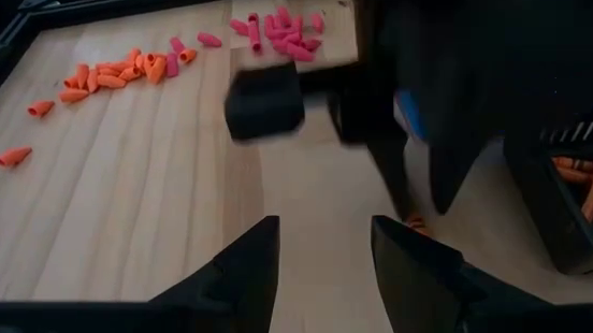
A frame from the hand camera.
Query: The point at [353, 55] to the point at [327, 239], how far? Measure in inches.
Result: 7.5 inches
Query: The point at [336, 20] is how far from the camera? Measure in inches.
Result: 14.5 inches
Query: Estimate the camera's range to the point at [327, 239]. Measure in inches.
Result: 8.2 inches
Query: Would the point at [533, 184] be farther from the viewpoint than the point at [27, 101]?
Result: Nope
Query: Estimate depth: the point at [353, 55]. Measure in inches.
Result: 12.8 inches
Query: depth of the point at [13, 226]
Measure in inches.
Result: 9.7 inches
Query: The point at [41, 207] is less than 6 inches from camera, true?
Result: Nope
